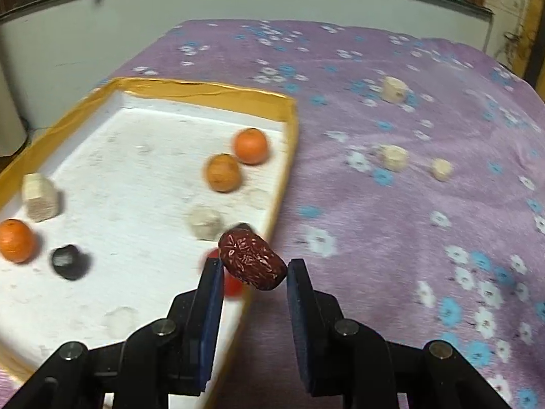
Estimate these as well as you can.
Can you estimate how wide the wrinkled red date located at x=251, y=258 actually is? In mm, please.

17 mm

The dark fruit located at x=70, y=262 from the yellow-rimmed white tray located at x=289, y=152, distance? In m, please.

0.179 m

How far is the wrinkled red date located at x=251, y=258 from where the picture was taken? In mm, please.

112 mm

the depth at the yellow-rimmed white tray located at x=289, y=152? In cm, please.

23.9 cm

